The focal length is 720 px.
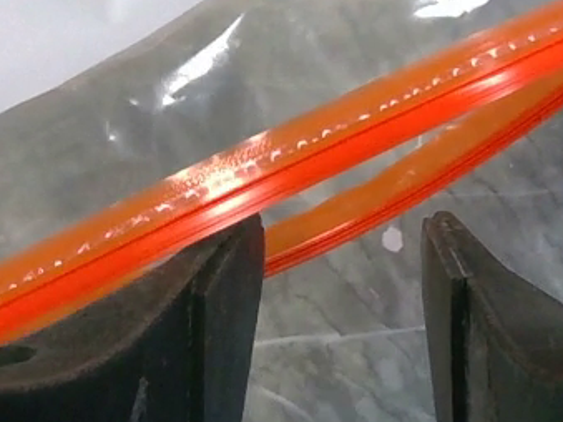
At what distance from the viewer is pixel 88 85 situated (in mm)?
214

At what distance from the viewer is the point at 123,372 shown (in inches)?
2.86

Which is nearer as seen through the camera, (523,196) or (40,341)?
(40,341)

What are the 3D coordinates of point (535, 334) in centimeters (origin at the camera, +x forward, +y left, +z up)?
(8.0, -2.9, -1.4)

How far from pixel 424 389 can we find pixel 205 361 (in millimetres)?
132

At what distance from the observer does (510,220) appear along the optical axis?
22.2 centimetres

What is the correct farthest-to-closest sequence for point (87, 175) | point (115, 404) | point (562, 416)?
point (87, 175), point (115, 404), point (562, 416)

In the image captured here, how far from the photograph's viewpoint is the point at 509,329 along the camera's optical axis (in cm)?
8.1

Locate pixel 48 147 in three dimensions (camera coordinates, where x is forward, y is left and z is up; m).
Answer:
(0.212, 0.065, 0.019)

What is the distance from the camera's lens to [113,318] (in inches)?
3.69

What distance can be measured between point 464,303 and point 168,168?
5.28 inches

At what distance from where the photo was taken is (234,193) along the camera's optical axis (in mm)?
129

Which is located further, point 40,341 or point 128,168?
point 128,168

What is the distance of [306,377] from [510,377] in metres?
0.155

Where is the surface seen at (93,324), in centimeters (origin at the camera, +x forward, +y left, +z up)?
(9.2, 2.2, -1.3)

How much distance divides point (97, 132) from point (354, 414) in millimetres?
111

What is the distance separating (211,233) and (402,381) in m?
0.110

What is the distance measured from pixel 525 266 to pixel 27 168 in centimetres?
15.1

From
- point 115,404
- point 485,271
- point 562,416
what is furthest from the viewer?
point 485,271

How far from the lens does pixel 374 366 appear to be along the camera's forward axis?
0.217 m

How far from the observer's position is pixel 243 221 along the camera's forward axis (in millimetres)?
133

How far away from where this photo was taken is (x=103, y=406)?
0.215 ft

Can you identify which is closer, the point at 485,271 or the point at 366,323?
the point at 485,271
